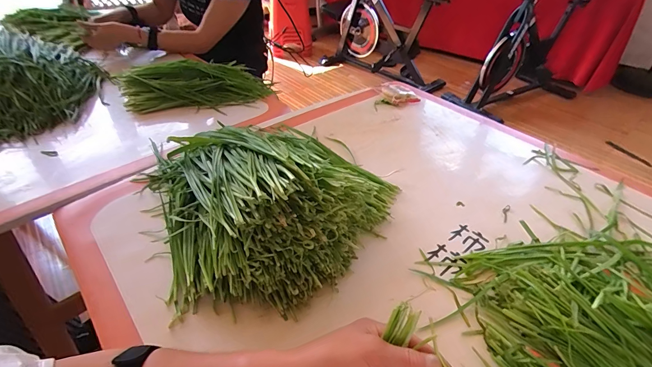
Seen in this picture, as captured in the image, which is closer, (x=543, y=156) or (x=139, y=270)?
(x=139, y=270)

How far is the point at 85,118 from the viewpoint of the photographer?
28.59 inches

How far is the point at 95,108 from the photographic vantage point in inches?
29.01

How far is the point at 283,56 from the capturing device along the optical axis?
2758 millimetres

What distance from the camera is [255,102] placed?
0.777 m

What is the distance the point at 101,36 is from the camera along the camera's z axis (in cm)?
88.0

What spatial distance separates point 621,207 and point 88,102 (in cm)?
102.2

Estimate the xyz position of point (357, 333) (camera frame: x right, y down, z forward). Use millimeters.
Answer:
(27, 128, 287)

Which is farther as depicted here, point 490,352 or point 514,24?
point 514,24

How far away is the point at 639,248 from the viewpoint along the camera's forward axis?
464 mm

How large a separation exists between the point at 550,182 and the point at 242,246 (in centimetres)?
53.9

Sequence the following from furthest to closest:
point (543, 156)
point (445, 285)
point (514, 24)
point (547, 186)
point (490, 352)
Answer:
point (514, 24) > point (543, 156) > point (547, 186) > point (445, 285) > point (490, 352)

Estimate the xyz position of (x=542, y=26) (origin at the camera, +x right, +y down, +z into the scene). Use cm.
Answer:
(151.2, -110.0, 234.2)

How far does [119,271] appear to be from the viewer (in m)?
0.434

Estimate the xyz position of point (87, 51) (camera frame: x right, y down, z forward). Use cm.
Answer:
(-66.1, -36.7, 93.0)

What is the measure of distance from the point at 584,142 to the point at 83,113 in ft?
8.106

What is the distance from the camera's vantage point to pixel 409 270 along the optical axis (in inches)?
16.99

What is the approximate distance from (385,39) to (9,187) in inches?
102.59

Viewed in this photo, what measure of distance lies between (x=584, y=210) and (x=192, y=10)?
1.141m

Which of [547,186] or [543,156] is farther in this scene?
[543,156]

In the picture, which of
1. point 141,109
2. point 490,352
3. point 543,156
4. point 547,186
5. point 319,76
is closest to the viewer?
point 490,352

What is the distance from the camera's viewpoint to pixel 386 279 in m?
0.420

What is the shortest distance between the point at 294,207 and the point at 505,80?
2355 millimetres
